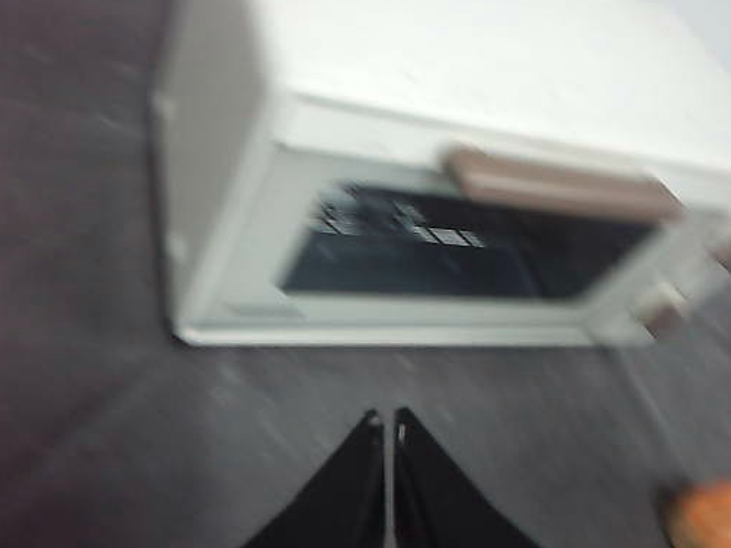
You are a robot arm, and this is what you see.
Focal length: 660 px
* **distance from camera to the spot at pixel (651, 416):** 52.0cm
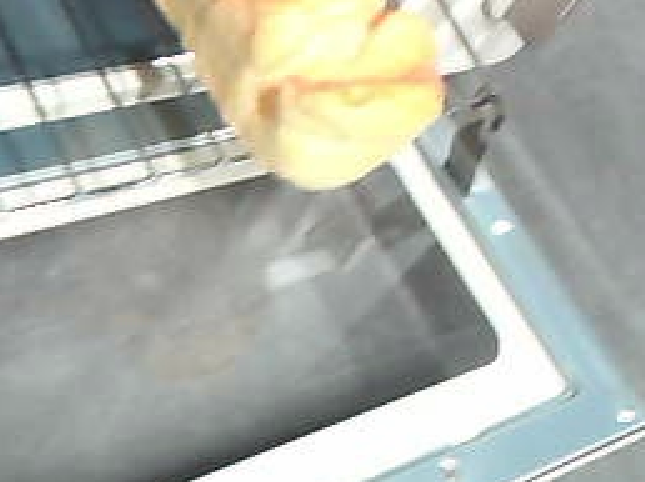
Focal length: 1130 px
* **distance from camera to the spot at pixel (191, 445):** 36.1cm
